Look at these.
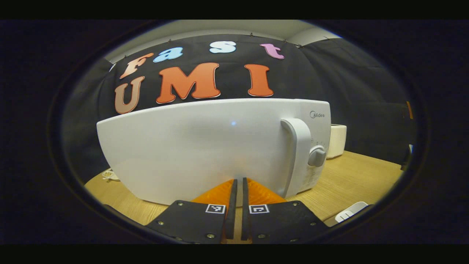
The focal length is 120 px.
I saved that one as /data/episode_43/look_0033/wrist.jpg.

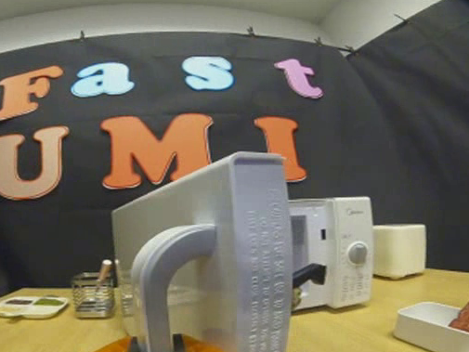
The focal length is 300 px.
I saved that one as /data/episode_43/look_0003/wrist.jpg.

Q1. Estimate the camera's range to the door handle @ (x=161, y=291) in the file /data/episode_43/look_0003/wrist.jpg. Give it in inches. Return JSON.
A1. {"value_in": 4.2}

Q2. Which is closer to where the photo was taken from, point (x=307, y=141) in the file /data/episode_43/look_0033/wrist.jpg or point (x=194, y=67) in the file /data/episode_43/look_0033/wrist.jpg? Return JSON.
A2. {"value": "point (x=307, y=141) in the file /data/episode_43/look_0033/wrist.jpg"}

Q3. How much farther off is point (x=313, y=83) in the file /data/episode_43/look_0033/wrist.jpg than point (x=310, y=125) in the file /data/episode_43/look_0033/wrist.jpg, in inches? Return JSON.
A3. {"value_in": 15.1}

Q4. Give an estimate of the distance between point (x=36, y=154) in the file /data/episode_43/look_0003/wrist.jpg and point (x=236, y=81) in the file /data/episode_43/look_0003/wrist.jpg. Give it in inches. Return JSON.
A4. {"value_in": 31.3}

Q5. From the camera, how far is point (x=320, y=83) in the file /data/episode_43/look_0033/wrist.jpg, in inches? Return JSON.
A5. {"value_in": 20.2}

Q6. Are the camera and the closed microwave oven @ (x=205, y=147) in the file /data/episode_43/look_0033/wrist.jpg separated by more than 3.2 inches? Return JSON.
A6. {"value": true}

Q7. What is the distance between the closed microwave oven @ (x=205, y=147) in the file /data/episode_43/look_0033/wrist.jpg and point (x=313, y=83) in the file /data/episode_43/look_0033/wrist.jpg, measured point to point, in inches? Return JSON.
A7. {"value_in": 28.7}

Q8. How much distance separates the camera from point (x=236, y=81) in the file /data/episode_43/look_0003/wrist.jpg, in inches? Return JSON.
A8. {"value_in": 42.8}

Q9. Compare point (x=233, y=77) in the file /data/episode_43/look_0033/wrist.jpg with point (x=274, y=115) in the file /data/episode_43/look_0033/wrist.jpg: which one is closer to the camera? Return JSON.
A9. {"value": "point (x=274, y=115) in the file /data/episode_43/look_0033/wrist.jpg"}

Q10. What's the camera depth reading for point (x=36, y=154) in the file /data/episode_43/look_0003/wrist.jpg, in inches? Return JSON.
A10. {"value_in": 34.6}

